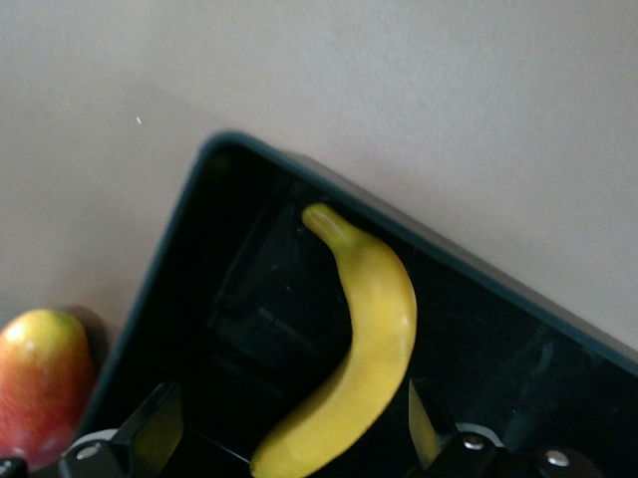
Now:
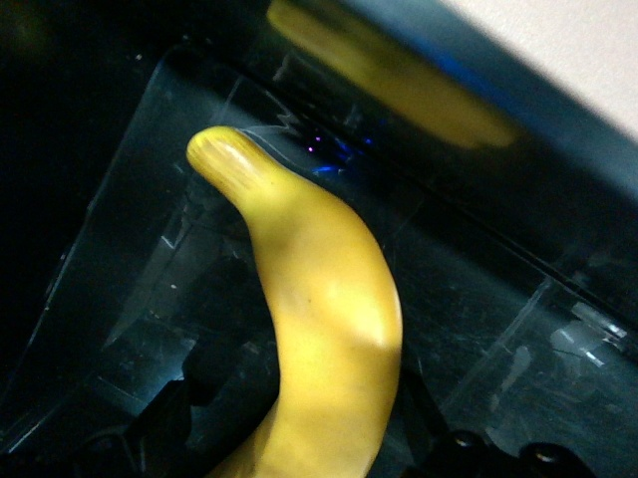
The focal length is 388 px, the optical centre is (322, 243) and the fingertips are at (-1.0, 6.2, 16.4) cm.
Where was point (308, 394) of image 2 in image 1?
[370, 342]
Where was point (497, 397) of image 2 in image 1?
[481, 353]
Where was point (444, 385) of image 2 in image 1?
[446, 345]
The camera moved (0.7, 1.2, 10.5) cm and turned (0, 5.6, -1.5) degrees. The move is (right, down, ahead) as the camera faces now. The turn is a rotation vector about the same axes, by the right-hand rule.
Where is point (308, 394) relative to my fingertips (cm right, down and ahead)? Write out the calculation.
Same point in image 1: (370, 342)
Lens distortion: small
With the camera's turn undone = (370, 342) rotated by (0, -5.6, 1.5) degrees = (329, 342)
Shift in y = 342 - 394 = -52 px
Pixels from centre = 342 - 243 = 99 px
Depth = (focal length · move down - pixels from centre · move ahead) / shift = (388 · 1.2 - 99 · 10.5) / (-52) = (465.6 - 1039.5) / (-52) = -573.9 / (-52) = 11.0 cm
Right of the camera = (x - centre x) · depth / focal length = (308 - 322) · 11.0 / 388 = -0.4 cm
Down from the camera = (y - centre y) · depth / focal length = (394 - 243) · 11.0 / 388 = 4.3 cm
Offset = (right, down, depth) - fingertips = (-0.4, 4.3, 11.0) - (-1.0, 6.2, 16.4) = (0.6, -1.9, -5.4) cm
Would the fingertips close on that exact spot? no
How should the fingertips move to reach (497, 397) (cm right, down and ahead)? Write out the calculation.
Same point in image 1: (481, 353)
Lens distortion: small
With the camera's turn undone = (481, 353) rotated by (0, -5.6, 1.5) degrees = (435, 353)
Shift in x = 435 - 497 = -62 px
Pixels from centre = 435 - 322 = 113 px
Depth = (focal length · move right - pixels from centre · move ahead) / shift = (388 · 0.7 - 113 · 10.5) / (-62) = (271.6 - 1186.5) / (-62) = -914.9 / (-62) = 14.8 cm
Right of the camera ≈ 6.8 cm
Down from the camera ≈ 6.0 cm
Offset = (right, down, depth) - fingertips = (6.8, 6.0, 14.8) - (-1.0, 6.2, 16.4) = (7.8, -0.2, -1.6) cm
Would the fingertips close on that exact spot? no
